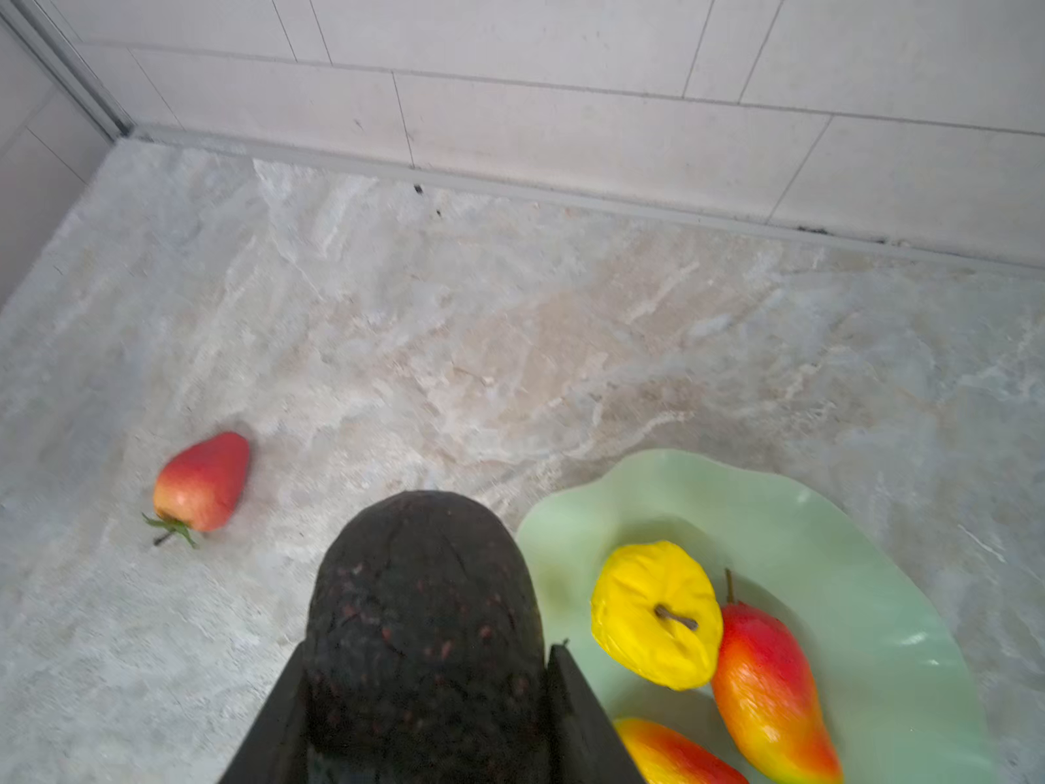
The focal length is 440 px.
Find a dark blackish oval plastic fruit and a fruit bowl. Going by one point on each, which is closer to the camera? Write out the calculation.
Dark blackish oval plastic fruit: at (426, 657), depth ≈ 7.4 cm
Fruit bowl: at (904, 720), depth ≈ 20.8 cm
Depths: 7.4 < 20.8
Answer: dark blackish oval plastic fruit
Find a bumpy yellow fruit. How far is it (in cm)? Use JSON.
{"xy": [656, 624], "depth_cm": 22.6}
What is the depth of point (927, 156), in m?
0.29
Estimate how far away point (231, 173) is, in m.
0.47
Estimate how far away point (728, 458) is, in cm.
30.0
